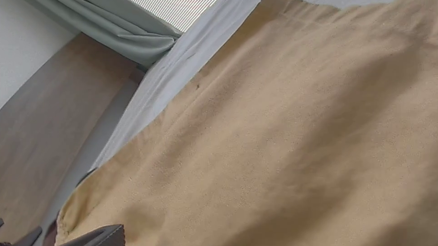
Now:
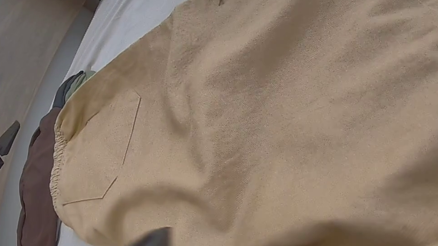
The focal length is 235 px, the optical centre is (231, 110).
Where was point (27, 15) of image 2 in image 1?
[70, 84]
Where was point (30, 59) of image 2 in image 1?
[68, 129]
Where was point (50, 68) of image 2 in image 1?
[87, 141]
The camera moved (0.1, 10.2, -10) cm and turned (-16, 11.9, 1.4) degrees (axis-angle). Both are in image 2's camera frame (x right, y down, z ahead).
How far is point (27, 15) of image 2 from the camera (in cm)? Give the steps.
Match in image 1: (70, 84)
Lens distortion: too large to triangulate
Estimated depth ≈ 85.3 cm
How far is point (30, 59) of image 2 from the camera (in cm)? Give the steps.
Match in image 1: (68, 129)
Lens distortion: too large to triangulate
Estimated depth ≈ 83.1 cm
